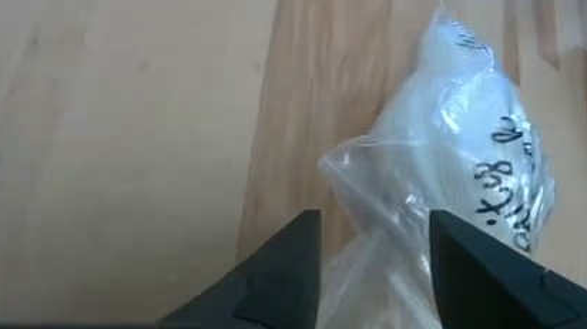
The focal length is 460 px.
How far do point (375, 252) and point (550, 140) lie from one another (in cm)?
15.7

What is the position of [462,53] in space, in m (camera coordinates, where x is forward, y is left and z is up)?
(0.145, -0.056, 0.036)

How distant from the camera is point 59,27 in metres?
0.10

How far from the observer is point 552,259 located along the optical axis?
197mm

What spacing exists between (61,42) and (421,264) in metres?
0.09

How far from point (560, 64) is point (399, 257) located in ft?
0.64

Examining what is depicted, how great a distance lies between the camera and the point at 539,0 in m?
0.24

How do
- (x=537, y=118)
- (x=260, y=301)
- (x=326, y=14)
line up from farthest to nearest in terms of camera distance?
1. (x=537, y=118)
2. (x=326, y=14)
3. (x=260, y=301)

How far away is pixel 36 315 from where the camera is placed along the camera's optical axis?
0.09m

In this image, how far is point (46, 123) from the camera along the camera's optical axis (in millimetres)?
93

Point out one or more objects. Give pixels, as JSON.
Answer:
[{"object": "clear plastic sachet", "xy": [487, 163]}]

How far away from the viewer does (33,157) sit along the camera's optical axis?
0.09 metres

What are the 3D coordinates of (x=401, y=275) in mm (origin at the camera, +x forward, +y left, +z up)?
(110, -26, -27)

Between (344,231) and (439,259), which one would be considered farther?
(344,231)

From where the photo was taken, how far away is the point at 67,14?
0.10 meters

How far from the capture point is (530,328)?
0.06 metres

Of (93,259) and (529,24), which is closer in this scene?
(93,259)

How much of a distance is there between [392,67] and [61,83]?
101mm
